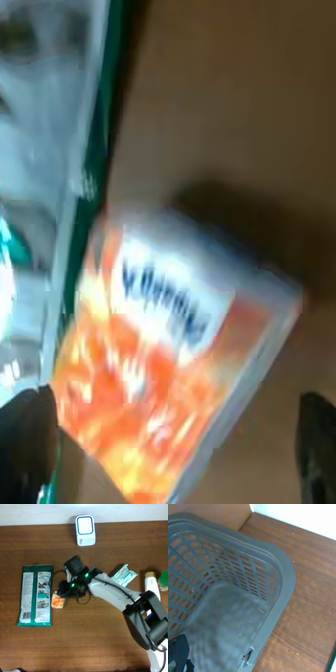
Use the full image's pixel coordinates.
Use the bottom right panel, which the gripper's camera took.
> Guess how far pixel (289, 634) is from the lens.
0.457 m
> Measured from the camera, is pixel (189, 655) farther than the grey basket at (283, 583)? (yes/no)
yes
> Need depth of pixel (318, 530) from the camera.
0.563 m
> How far is pixel (171, 586) from me, looking through this camera?
0.390 m
> Depth reading at pixel (255, 537)?
0.621 m
> Along the viewing direction, how far away is pixel (180, 542)?
0.352 m
